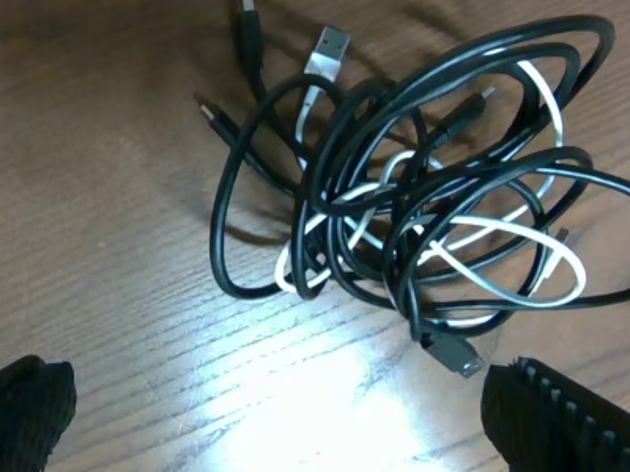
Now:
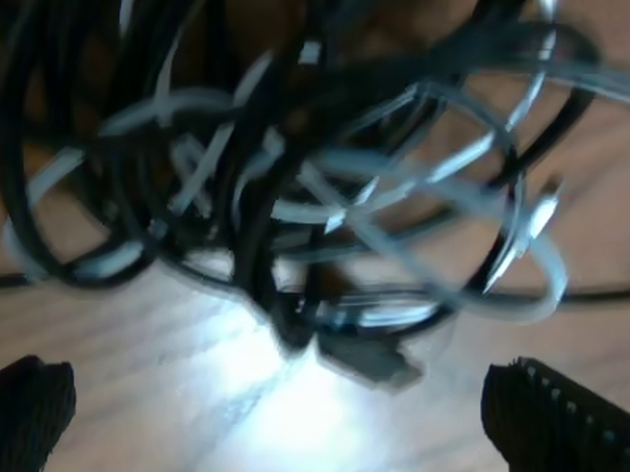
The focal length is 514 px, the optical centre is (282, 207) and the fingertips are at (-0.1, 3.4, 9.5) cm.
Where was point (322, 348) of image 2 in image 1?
[422, 345]
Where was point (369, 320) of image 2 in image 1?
[459, 318]
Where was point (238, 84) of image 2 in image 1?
[379, 180]
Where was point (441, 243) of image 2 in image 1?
[497, 270]
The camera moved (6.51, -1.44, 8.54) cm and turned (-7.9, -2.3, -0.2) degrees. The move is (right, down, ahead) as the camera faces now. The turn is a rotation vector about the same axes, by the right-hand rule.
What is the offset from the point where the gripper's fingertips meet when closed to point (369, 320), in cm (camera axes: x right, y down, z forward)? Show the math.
Match in image 1: (459, 318)
Lens distortion: small
Corrected for the turn = (459, 318) rotated by (7.9, 2.3, 0.2) degrees = (478, 247)
Shift in x = 478 - 369 = 109 px
Pixels from centre = 478 - 282 = 196 px
Depth = (focal length · move right - pixels from centre · move ahead) / shift = (514 · 6.51 - 196 · 8.54) / 109 = (3346.14 - 1673.84) / 109 = 1672.3 / 109 = 15.3 cm
Right of the camera = (x - centre x) · depth / focal length = (369 - 282) · 15.3 / 514 = 2.6 cm
Down from the camera = (y - centre y) · depth / focal length = (320 - 207) · 15.3 / 514 = 3.4 cm
Offset = (right, down, depth) - fingertips = (2.6, 3.4, 15.3) - (-0.1, 3.4, 9.5) = (2.7, 0.0, 5.8) cm
Between the fingers? no
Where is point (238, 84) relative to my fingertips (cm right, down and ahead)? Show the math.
Match in image 1: (379, 180)
Lens distortion: small
Corrected for the turn = (379, 180) rotated by (7.9, 2.3, 0.2) degrees = (403, 108)
Shift in x = 403 - 238 = 165 px
Pixels from centre = 403 - 282 = 121 px
Depth = (focal length · move right - pixels from centre · move ahead) / shift = (514 · 6.51 - 121 · 8.54) / 165 = (3346.14 - 1033.34) / 165 = 2312.8 / 165 = 14.0 cm
Right of the camera = (x - centre x) · depth / focal length = (238 - 282) · 14.0 / 514 = -1.2 cm
Down from the camera = (y - centre y) · depth / focal length = (84 - 207) · 14.0 / 514 = -3.4 cm
Offset = (right, down, depth) - fingertips = (-1.2, -3.4, 14.0) - (-0.1, 3.4, 9.5) = (-1.1, -6.8, 4.5) cm
Between the fingers? no
